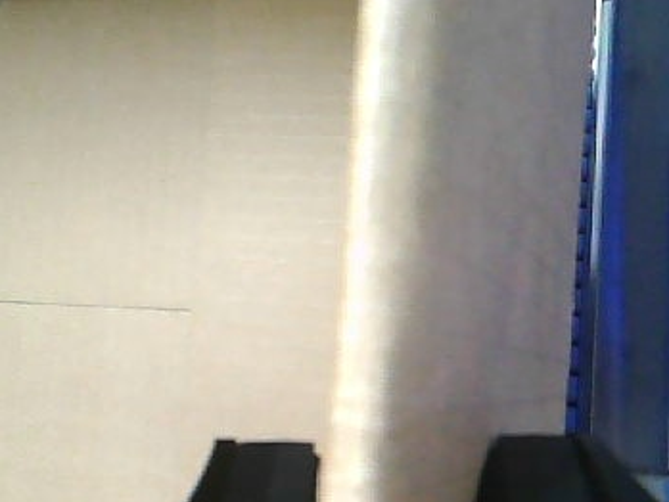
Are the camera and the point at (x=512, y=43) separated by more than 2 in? yes
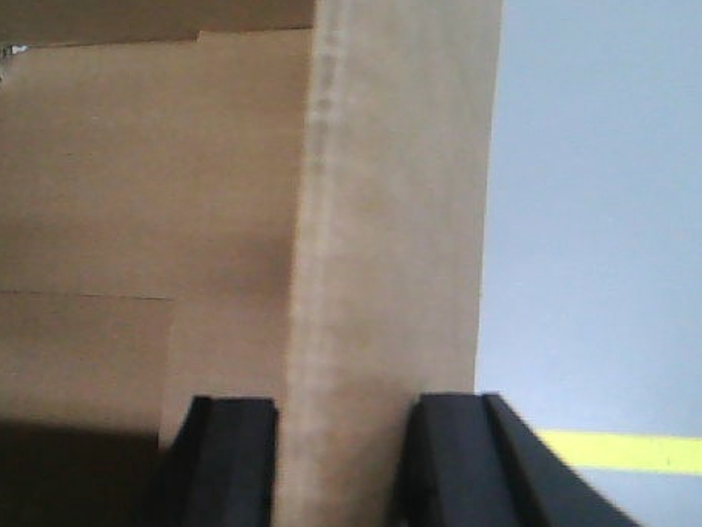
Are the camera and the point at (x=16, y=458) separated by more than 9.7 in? yes
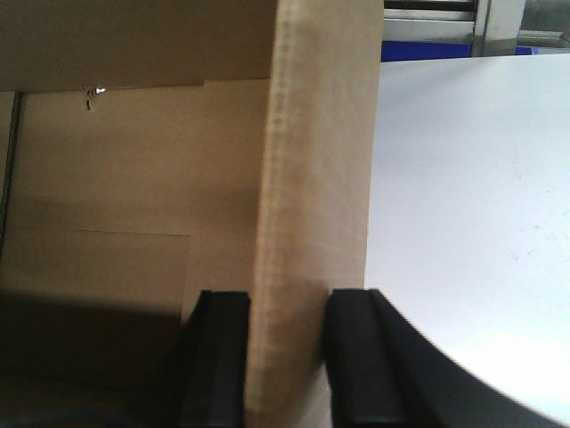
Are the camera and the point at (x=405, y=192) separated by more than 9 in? yes
